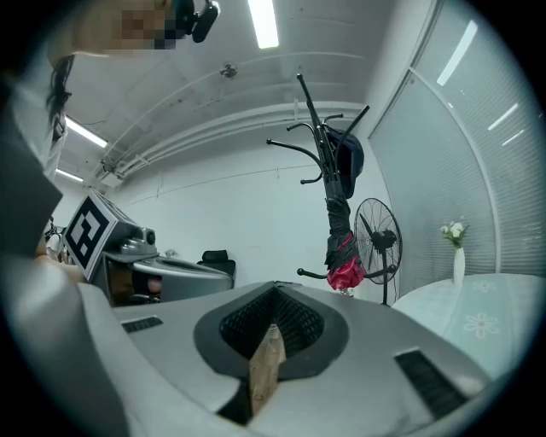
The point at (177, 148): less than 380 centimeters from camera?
yes
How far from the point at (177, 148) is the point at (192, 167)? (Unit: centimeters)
The distance is about 44 centimeters.
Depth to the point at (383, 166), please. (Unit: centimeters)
About 128 centimeters.
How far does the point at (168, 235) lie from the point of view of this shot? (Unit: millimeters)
I'd estimate 1883 millimeters.
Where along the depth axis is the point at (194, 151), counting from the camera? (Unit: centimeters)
Its depth is about 214 centimeters.
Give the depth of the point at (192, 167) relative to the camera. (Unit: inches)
Depth: 82 inches.
